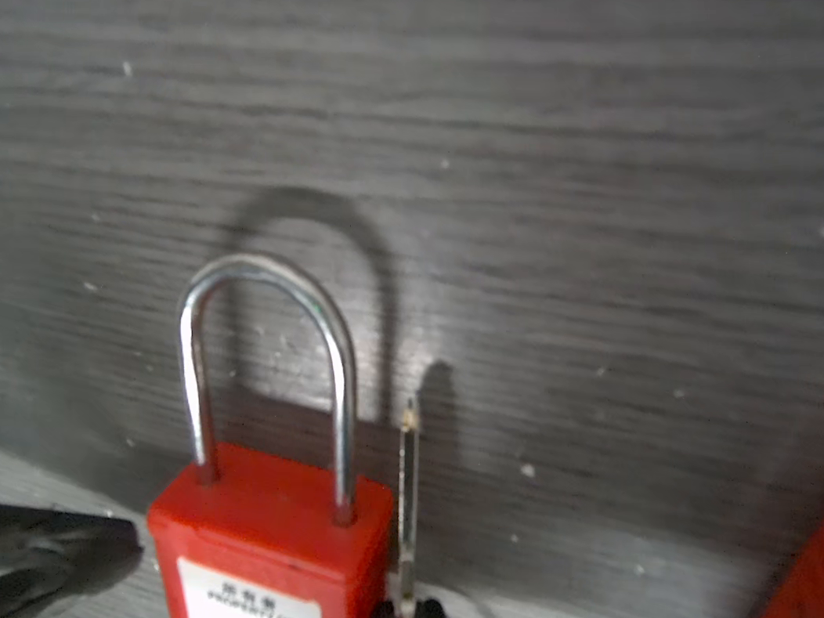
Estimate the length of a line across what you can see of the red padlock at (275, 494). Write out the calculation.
Real size: about 3.9 cm
Edge pixels: (176, 478), (391, 514)
Size in pixels = sqrt((391 - 176)^2 + (514 - 478)^2) = 218 px
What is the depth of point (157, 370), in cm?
10.3
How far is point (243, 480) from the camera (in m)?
0.096
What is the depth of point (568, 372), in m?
0.078
